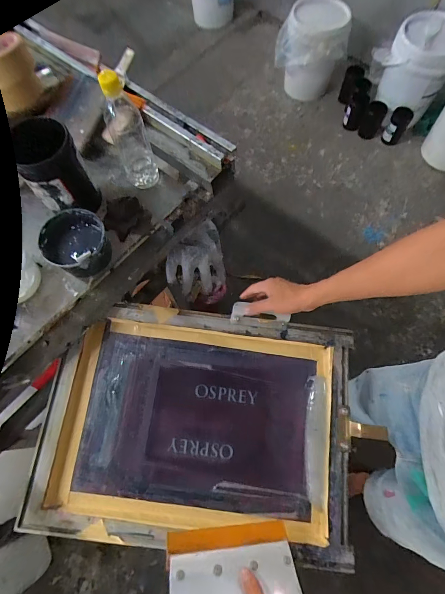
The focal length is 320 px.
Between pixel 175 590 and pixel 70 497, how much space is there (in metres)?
0.252

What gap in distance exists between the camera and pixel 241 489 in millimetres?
605

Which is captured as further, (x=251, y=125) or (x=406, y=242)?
(x=251, y=125)

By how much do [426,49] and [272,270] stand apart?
1.127 m

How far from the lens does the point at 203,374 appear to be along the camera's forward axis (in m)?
0.663

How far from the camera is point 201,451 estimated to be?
621 millimetres

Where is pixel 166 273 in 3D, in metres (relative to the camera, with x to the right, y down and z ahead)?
(-0.123, -0.050, 0.696)

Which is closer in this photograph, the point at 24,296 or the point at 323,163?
the point at 24,296

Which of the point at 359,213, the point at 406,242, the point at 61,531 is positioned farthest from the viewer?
the point at 359,213

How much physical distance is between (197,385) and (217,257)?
286mm

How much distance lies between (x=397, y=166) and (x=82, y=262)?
5.449 ft

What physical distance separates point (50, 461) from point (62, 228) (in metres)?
0.430

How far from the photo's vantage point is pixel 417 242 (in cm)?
42.4

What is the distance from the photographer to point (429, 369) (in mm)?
582

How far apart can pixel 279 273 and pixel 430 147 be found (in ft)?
3.259

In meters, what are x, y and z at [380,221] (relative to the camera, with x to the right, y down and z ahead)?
(0.741, -0.356, 1.495)

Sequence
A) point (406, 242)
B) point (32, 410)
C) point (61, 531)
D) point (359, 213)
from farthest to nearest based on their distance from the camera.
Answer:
point (359, 213), point (32, 410), point (61, 531), point (406, 242)

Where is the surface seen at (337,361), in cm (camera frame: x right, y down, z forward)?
(23.8, 13.4, 65.9)

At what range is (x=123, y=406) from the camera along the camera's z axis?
2.057ft

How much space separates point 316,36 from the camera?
4.679ft

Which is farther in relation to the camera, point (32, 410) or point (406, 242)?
point (32, 410)

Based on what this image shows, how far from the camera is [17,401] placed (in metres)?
0.603

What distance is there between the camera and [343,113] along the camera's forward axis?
1692mm
